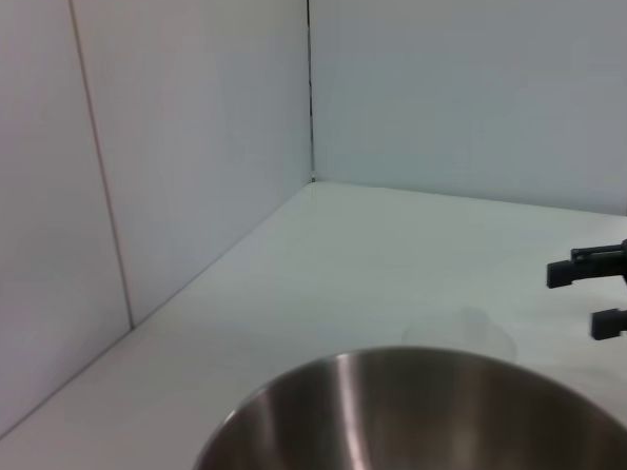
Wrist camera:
The spot at pixel (189, 199) — depth?
A) 294 millimeters B) 1229 millimeters C) 601 millimeters D) 144 millimeters
=> C)
Say how much deeper the spot at pixel (615, 22) sits than the spot at pixel (12, 124).
A) 264 millimeters B) 122 millimeters
=> A)
Which object lies further away from the lens, the spot at pixel (542, 387) or the spot at pixel (54, 430)?
A) the spot at pixel (54, 430) B) the spot at pixel (542, 387)
=> A)
Please report the distance between the lens and the spot at pixel (221, 149).
A) 342 millimeters B) 1196 millimeters C) 2237 millimeters D) 640 millimeters
=> D)
Checking: how far is the spot at pixel (353, 168) from my camera right now?
A) 518 millimeters B) 2431 millimeters C) 1452 millimeters D) 868 millimeters
=> D)
